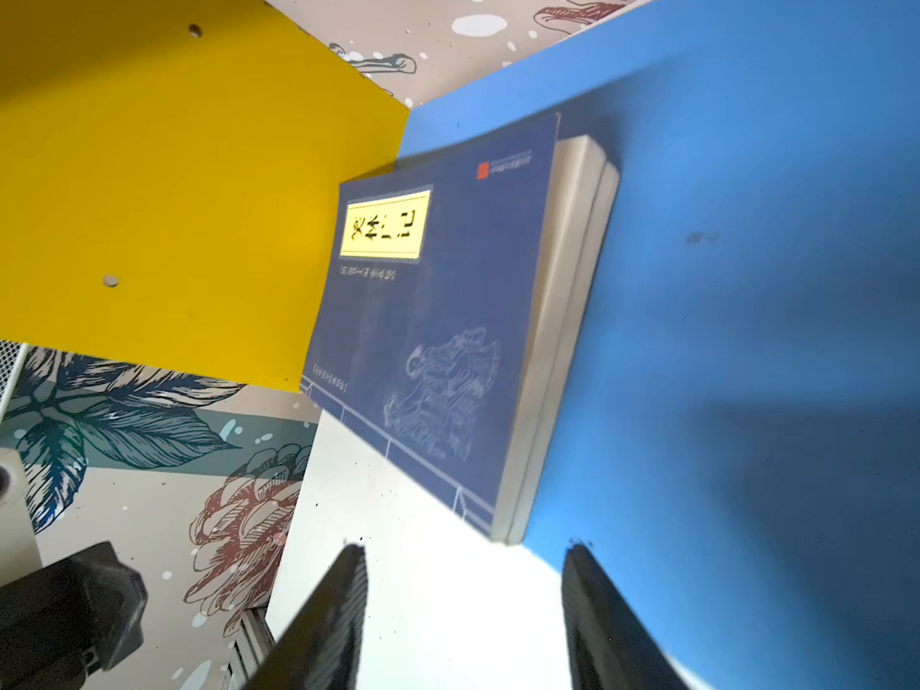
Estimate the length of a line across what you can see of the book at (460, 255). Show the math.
True span ≈ 13.0 cm
Opposite edges: (404, 471), (493, 133)
Span in pixels = √((493 - 404)² + (471 - 133)²) = 350 px
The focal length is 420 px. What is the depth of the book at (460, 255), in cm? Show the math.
Distance from the camera = focal length · true span / span in pixels = 420 · 13.0 / 350 = 15.6 cm
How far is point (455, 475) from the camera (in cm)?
15.0
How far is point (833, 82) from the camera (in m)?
0.112
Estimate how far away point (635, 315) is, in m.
0.138
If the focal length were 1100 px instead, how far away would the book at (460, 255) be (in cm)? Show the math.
Distance from the camera = focal length · true span / span in pixels = 1100 · 13.0 / 350 = 40.9 cm
